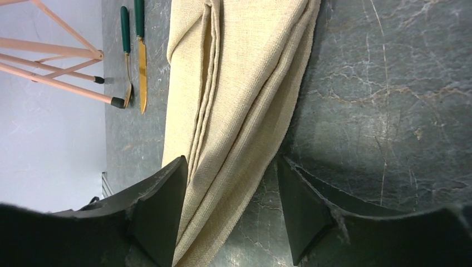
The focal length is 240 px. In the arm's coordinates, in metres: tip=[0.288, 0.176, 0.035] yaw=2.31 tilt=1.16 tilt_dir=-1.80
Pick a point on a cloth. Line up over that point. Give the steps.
Cloth: at (240, 47)
Where the gripper would land: (232, 161)
Gap right in the picture ≈ -0.011 m (as if seen from straight overhead; perspective puts the point's pixel right of the landing spot)
Gap up in the picture ≈ 0.076 m
Picture right, in the arm's axes = (cos(yaw), sin(yaw)) = (cos(2.31), sin(2.31)) = (-0.674, 0.739)
Picture up, in the arm's axes = (-sin(yaw), cos(yaw)) = (-0.739, -0.674)
Move = gap right × picture right + gap up × picture up = -0.011 × (-0.674, 0.739) + 0.076 × (-0.739, -0.674) = (-0.049, -0.059) m
New position = tip + move = (0.288, 0.176) + (-0.049, -0.059) = (0.239, 0.117) m
Length of the move = √((-0.049)² + (-0.059)²) = 0.077 m
Lined up to begin with (within 0.02 m)? 0.077 ≥ 0.02, so no
